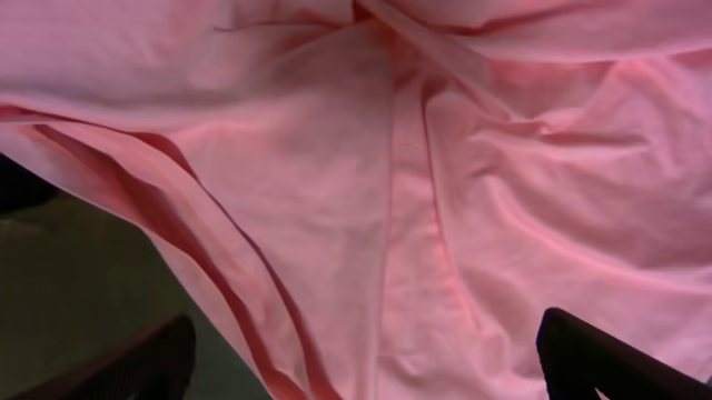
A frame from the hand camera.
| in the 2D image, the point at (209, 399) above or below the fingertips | below |
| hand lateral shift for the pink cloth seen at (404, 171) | right by 1.1 inches |
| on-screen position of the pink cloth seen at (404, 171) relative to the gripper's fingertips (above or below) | above |
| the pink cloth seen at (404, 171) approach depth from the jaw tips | 5.6 inches |
